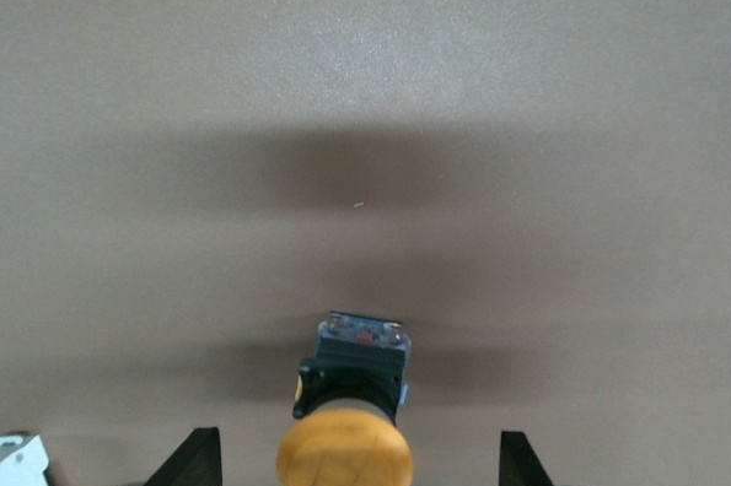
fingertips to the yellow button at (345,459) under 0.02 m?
no
